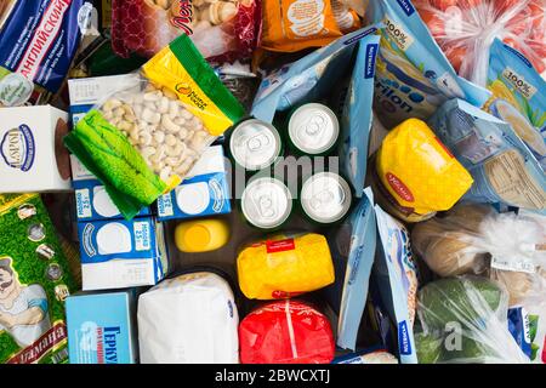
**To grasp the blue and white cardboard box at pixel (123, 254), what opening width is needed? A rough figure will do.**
10 centimetres

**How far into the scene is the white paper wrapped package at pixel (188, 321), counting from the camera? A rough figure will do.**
83 centimetres

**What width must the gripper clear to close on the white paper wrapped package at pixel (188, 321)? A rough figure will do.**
11 centimetres

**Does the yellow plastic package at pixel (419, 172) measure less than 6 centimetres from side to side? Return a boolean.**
false

